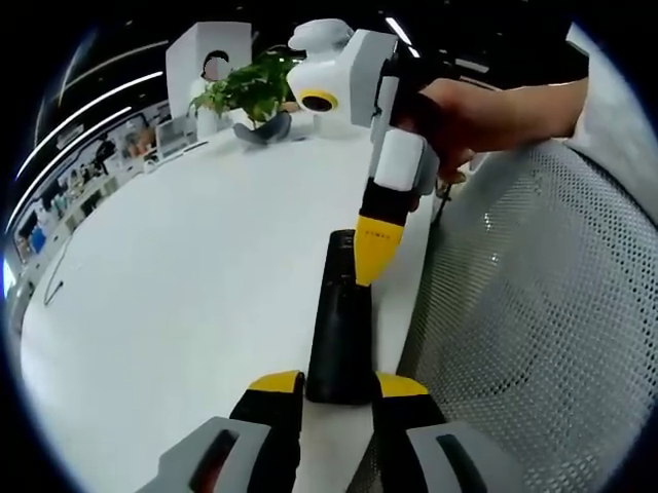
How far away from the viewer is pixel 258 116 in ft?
1.69

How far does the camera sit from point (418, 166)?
100 millimetres

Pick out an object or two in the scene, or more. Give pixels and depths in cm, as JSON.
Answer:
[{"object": "long white table", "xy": [185, 277], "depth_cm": 18.5}, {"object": "potted plant", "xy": [248, 92], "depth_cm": 43.9}, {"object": "black remote control", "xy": [340, 318], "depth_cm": 13.7}]

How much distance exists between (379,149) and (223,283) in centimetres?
17.0

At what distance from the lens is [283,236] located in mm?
226

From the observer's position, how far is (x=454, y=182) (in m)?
0.15

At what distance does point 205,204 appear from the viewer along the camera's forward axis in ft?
0.96

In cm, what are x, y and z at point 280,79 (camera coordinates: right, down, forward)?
(-17.1, -52.2, 44.0)

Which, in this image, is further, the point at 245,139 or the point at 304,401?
the point at 245,139

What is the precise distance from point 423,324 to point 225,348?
161 mm

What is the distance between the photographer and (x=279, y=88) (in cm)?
46.2

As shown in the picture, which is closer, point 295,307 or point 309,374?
point 309,374

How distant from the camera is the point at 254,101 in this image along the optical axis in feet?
1.53

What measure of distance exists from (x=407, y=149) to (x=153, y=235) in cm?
35.4

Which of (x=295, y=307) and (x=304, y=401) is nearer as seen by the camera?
(x=304, y=401)

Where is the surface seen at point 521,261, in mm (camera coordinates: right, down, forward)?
(120, -1, 107)

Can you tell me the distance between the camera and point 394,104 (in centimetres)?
9.0

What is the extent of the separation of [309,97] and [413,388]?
19.2cm
